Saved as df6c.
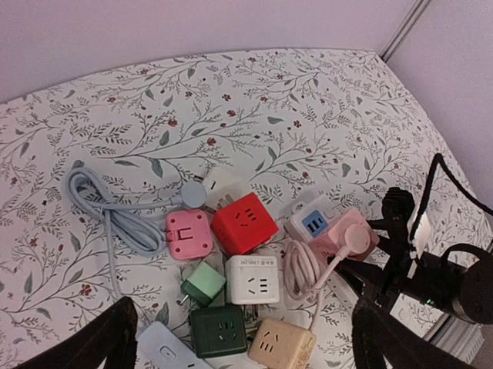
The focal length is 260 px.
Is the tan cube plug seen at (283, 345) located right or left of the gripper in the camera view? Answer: Right.
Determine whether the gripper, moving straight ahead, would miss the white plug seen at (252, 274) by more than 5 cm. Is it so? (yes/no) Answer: Yes.
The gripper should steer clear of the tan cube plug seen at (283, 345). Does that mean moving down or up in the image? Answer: Up.
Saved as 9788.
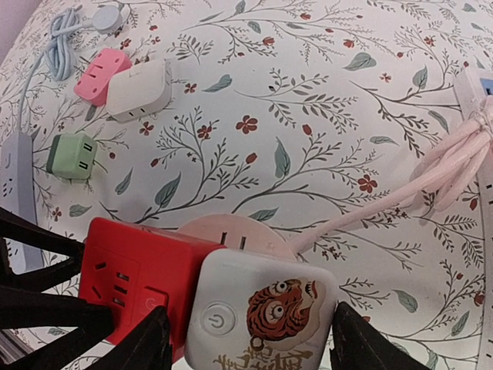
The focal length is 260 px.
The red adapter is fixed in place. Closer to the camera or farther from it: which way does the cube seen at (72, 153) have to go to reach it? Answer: Closer.
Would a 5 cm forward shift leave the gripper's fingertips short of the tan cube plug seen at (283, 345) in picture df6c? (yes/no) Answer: Yes.
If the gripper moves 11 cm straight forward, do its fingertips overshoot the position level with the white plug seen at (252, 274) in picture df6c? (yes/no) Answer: No.
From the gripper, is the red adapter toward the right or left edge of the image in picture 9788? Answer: Left.
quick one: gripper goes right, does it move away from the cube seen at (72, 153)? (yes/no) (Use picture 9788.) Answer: Yes.
